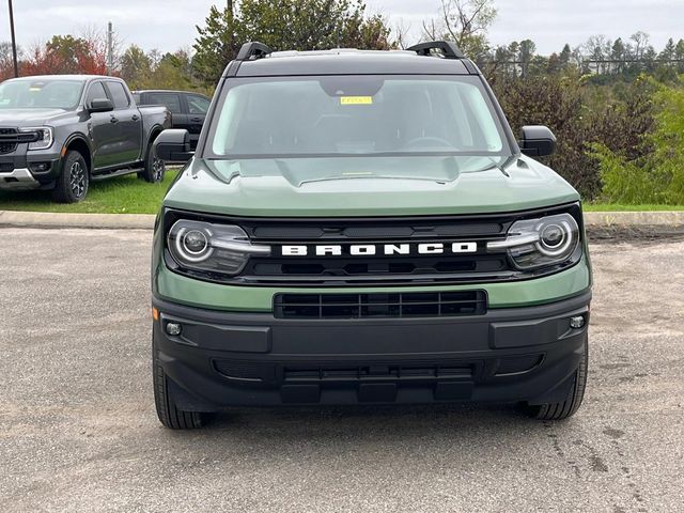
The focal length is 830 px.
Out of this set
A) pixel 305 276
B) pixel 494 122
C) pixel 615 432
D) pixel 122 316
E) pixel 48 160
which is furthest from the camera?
pixel 48 160

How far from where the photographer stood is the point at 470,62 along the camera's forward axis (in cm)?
494

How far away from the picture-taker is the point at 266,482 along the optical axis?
3299mm

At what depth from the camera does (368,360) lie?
10.3ft

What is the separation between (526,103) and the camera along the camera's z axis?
55.0 ft

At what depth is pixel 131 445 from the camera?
3.69m

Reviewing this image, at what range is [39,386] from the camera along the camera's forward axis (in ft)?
14.7

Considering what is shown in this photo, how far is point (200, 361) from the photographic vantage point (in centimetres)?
326

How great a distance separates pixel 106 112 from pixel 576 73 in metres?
15.8

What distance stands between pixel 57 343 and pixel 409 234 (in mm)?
3022

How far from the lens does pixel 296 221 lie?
10.3ft

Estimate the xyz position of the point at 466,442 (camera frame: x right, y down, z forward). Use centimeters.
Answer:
(55, 82, 366)

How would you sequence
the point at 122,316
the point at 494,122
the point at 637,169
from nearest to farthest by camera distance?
the point at 494,122
the point at 122,316
the point at 637,169

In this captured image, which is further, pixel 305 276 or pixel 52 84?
pixel 52 84

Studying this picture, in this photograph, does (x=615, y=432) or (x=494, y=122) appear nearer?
(x=615, y=432)

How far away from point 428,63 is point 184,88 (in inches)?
1459

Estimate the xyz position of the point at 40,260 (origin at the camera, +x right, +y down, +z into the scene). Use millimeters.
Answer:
(-2896, 36, 7949)

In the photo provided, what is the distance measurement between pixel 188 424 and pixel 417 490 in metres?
1.14

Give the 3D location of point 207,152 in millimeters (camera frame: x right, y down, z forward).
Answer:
(-689, -535, 4254)

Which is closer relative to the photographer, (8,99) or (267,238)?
(267,238)

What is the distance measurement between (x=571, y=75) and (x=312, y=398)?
816 inches

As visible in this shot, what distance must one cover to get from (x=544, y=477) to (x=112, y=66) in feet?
176

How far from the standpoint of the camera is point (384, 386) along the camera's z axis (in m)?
3.22
